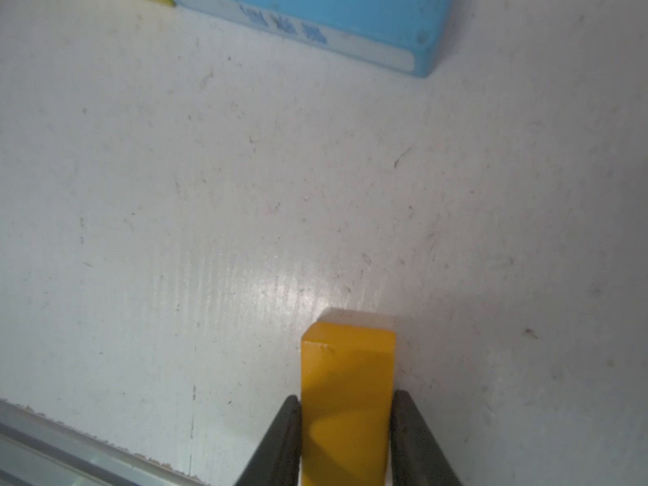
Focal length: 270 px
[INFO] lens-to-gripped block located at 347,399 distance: 7.9 cm
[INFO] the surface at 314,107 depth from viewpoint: 8.5 cm
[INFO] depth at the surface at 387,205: 8.3 cm
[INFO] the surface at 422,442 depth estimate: 6.8 cm
